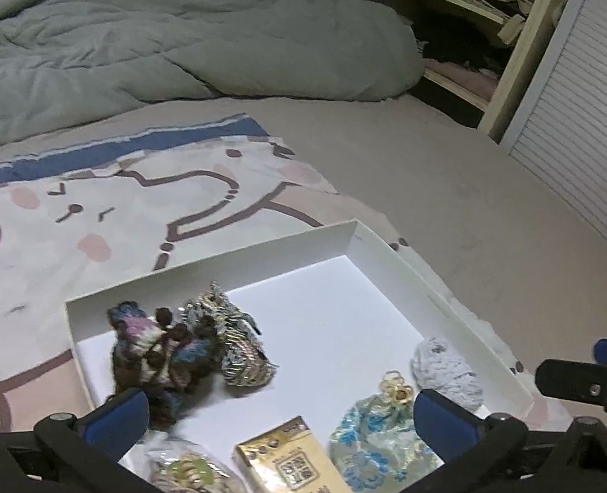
The surface at (65, 210) vs the surface at (568, 171), which is nearer the lens?
The surface at (65, 210)

Compare the surface at (109, 300) with the surface at (88, 280): which one is closer to the camera?
The surface at (109, 300)

140 cm: is the surface at (418, 212) farther than that from the camera?
No

Can you estimate how far the surface at (65, 210) is from the surface at (568, 171)?
~110.9 cm

Give me the depth of the surface at (278, 182).
~53.3 cm

What's the range from the camera to the surface at (89, 299)?
~27.9 cm

